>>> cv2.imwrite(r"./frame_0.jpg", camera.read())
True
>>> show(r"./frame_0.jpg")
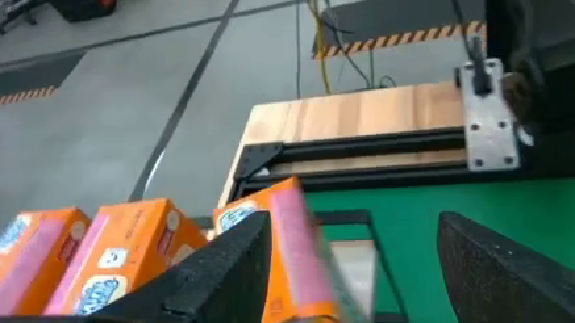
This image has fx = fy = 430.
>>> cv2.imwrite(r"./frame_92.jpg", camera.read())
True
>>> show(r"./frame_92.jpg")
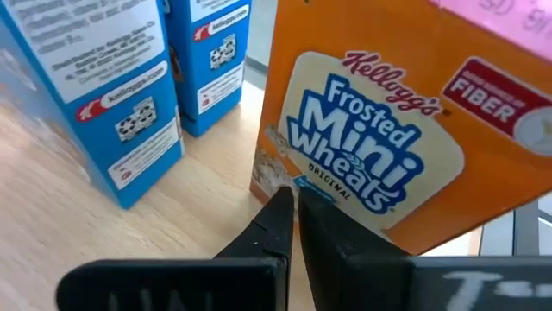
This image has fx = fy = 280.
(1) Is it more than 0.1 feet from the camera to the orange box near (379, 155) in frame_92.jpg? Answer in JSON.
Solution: {"value": true}
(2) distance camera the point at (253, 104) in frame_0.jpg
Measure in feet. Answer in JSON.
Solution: {"value_ft": 7}
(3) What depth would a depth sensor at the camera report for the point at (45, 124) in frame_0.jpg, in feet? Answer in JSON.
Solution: {"value_ft": 9}
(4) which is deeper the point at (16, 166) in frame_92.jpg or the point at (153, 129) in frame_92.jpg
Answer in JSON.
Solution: {"value": "point at (16, 166) in frame_92.jpg"}
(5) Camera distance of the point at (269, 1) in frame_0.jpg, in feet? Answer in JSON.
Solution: {"value_ft": 9}
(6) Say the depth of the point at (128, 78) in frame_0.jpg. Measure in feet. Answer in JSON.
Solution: {"value_ft": 9}
